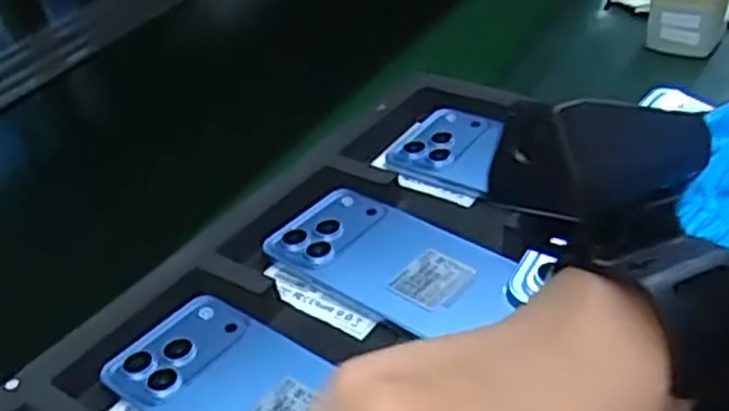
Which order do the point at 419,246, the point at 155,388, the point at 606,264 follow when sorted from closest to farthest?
the point at 606,264 → the point at 155,388 → the point at 419,246

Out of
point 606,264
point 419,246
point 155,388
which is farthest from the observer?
point 419,246

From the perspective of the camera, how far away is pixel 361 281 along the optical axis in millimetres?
453

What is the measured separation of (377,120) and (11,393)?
0.297m

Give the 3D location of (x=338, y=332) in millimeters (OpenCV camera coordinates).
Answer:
(-13, 69, 437)

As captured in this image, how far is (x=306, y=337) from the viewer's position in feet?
1.420

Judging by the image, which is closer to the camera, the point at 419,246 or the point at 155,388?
the point at 155,388

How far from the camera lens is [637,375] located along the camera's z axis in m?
0.201

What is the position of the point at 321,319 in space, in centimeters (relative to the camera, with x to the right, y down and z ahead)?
(-2.3, 6.3, 44.9)

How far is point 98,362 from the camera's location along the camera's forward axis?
0.426m

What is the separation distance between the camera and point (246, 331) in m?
0.430

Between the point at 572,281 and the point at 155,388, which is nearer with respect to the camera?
the point at 572,281

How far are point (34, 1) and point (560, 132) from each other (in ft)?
4.009

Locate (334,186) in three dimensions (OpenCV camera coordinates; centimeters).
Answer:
(-1.8, -1.1, 52.5)

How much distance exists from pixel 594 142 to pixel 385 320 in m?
0.236

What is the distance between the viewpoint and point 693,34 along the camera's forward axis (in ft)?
2.062

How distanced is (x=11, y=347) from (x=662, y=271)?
515 millimetres

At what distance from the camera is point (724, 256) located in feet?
0.719

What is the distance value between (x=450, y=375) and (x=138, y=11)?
0.854 metres

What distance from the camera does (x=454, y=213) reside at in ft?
1.686

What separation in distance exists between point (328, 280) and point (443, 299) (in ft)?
0.225

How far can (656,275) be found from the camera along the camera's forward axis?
212 mm
